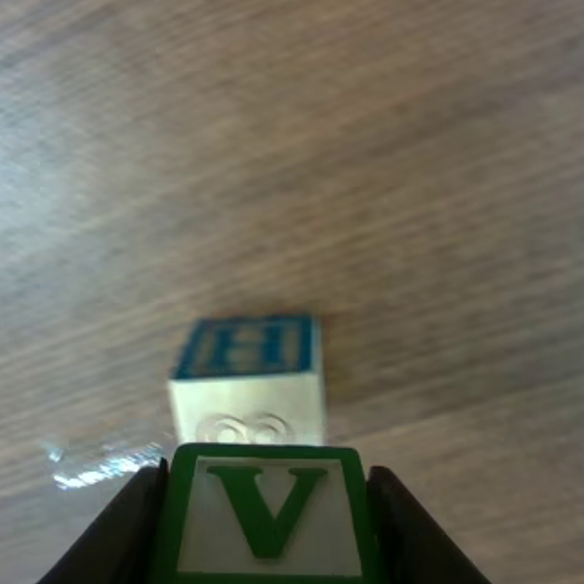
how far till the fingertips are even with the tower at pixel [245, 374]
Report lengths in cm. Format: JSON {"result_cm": 2.7}
